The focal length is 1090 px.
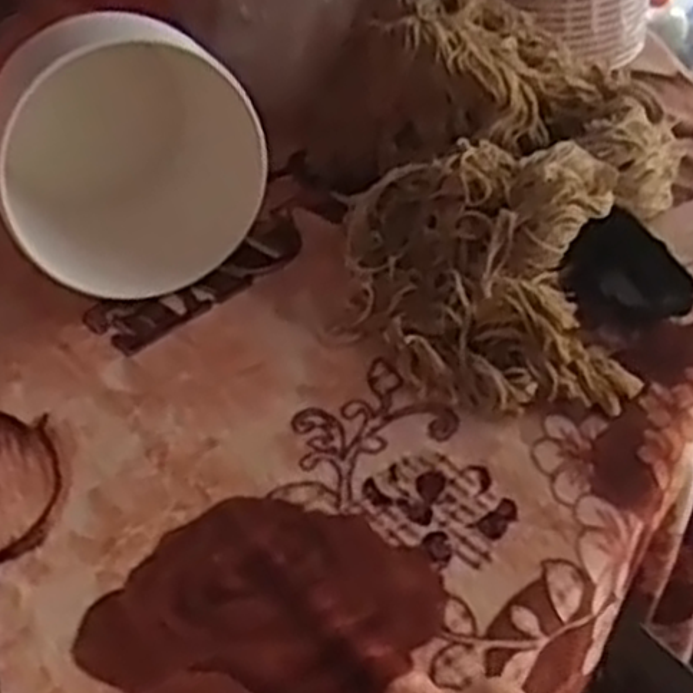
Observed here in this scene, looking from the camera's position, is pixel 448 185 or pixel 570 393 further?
pixel 448 185

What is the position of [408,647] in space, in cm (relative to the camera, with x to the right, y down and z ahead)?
(2.8, 14.0, 49.8)

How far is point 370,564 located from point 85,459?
0.181m

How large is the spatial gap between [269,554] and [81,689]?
108mm

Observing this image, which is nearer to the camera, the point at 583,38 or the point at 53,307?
the point at 53,307

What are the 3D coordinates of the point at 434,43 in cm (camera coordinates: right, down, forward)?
(6.1, -20.7, 76.3)

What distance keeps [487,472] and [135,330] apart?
255 mm

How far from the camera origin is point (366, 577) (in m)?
0.533

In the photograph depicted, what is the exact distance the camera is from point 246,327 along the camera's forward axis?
0.694m

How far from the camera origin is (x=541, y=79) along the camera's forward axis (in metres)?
0.792

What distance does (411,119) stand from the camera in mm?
773

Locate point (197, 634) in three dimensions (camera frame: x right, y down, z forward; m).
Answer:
(-0.071, 0.137, 0.516)

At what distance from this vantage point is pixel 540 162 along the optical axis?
70.1 centimetres

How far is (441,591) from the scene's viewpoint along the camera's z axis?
52.3cm

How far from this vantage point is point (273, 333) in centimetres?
68.6

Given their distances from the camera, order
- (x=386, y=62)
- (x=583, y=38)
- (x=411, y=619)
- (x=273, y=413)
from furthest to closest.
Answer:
(x=583, y=38) → (x=386, y=62) → (x=273, y=413) → (x=411, y=619)

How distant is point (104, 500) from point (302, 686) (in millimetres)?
170

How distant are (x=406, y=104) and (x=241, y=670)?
43.1 cm

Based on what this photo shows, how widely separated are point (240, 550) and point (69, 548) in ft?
0.294

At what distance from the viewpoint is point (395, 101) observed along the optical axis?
30.71 inches

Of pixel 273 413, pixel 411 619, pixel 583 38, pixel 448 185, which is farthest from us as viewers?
pixel 583 38

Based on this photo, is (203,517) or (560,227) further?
(560,227)

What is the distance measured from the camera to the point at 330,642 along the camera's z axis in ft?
1.638
